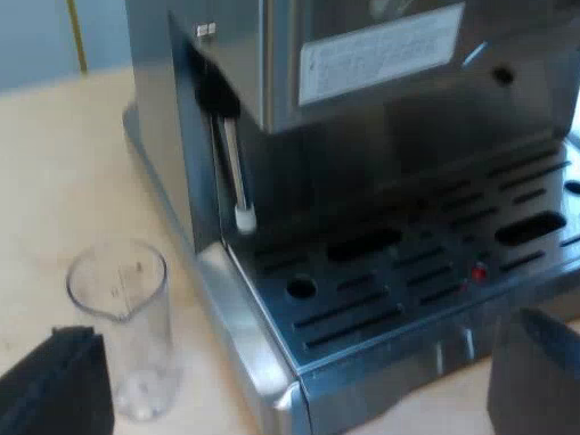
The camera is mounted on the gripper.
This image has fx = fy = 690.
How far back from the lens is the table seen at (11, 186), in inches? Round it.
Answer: about 23 inches
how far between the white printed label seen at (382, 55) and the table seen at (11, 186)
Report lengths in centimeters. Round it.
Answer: about 41 centimeters
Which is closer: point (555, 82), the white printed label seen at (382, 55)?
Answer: the white printed label seen at (382, 55)
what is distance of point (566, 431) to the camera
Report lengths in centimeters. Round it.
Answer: about 9 centimeters
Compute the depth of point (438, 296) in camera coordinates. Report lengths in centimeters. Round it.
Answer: about 43 centimeters
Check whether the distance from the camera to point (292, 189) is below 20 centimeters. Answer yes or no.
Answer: no
